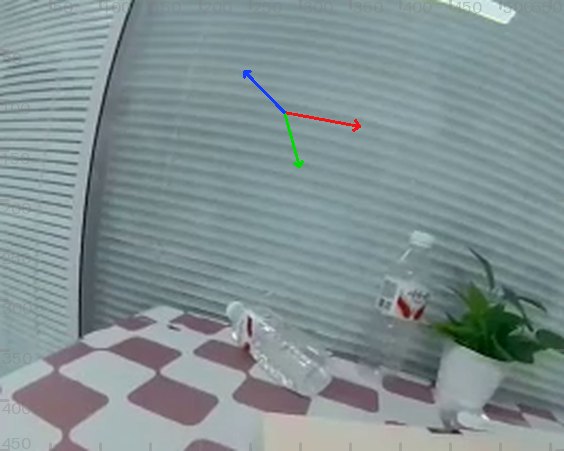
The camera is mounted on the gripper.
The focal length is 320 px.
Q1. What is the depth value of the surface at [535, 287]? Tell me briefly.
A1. Estimated at 17.9 inches.

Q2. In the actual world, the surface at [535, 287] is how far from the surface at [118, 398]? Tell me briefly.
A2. Approximately 24.9 inches.

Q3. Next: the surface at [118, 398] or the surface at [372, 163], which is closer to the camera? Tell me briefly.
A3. The surface at [118, 398], I think.

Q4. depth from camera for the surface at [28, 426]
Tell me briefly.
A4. Roughly 8.0 inches.

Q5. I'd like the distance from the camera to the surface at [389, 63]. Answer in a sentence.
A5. The surface at [389, 63] sits about 20.4 inches away.

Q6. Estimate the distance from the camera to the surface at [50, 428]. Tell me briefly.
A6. Around 8.2 inches.

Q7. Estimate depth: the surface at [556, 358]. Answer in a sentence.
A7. I'd estimate 17.0 inches.

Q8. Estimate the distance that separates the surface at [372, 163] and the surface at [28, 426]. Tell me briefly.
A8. 21.6 inches

